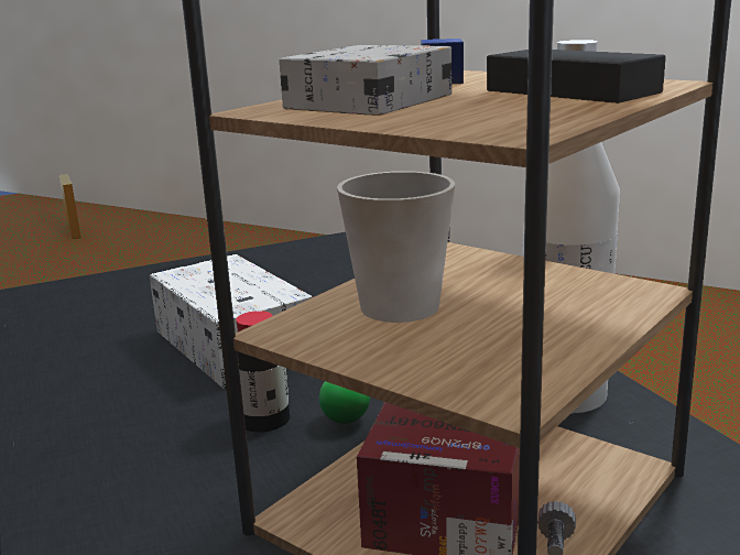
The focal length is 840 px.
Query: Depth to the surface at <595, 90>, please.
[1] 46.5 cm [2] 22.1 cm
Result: [1] 46.5 cm
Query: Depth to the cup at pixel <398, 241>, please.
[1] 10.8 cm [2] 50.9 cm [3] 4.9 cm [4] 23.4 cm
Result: [2] 50.9 cm
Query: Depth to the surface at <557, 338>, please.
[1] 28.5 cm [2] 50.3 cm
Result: [2] 50.3 cm
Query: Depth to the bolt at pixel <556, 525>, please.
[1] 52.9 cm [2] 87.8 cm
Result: [1] 52.9 cm
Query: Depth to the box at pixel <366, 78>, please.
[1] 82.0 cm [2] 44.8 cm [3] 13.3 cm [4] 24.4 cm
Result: [2] 44.8 cm
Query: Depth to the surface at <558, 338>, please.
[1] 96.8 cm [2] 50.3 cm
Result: [2] 50.3 cm
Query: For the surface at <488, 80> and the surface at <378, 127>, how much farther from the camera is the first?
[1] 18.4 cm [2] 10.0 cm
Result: [2] 10.0 cm
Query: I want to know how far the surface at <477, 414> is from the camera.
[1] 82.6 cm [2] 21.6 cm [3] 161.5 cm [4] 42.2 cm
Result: [4] 42.2 cm
